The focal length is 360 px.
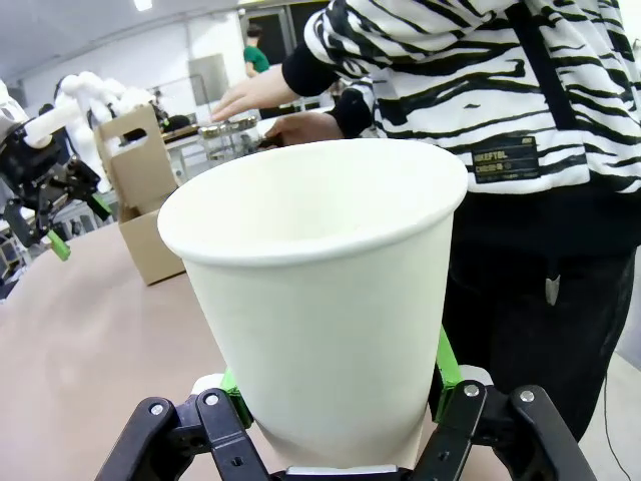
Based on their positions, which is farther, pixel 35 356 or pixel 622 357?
pixel 622 357

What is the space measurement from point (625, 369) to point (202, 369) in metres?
1.566

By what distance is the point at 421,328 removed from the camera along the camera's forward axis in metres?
0.084

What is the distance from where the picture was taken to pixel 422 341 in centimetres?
8.7

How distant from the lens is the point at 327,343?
0.075 m

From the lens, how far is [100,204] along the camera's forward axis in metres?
0.434

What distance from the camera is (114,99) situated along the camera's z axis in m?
1.914

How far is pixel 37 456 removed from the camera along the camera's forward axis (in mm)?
209

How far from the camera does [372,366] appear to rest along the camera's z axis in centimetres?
8.2

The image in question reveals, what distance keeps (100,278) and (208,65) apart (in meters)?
5.606

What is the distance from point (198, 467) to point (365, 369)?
0.652ft

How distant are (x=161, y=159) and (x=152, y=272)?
16.5 centimetres

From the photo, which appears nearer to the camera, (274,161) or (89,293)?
(274,161)

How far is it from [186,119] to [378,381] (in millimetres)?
2378

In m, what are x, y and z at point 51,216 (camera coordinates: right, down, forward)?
(-0.334, -0.039, 0.365)

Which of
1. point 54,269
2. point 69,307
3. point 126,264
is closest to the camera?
point 69,307

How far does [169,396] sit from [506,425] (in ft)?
0.889

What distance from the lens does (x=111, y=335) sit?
0.365 meters

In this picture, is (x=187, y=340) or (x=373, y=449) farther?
(x=187, y=340)

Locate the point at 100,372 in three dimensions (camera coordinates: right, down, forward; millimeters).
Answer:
(-224, 126, 309)

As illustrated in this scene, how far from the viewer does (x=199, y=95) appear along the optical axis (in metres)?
5.231

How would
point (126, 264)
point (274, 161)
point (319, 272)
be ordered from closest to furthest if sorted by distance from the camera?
point (319, 272) → point (274, 161) → point (126, 264)

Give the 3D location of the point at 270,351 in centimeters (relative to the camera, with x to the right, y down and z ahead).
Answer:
(-1.1, 2.3, 7.9)
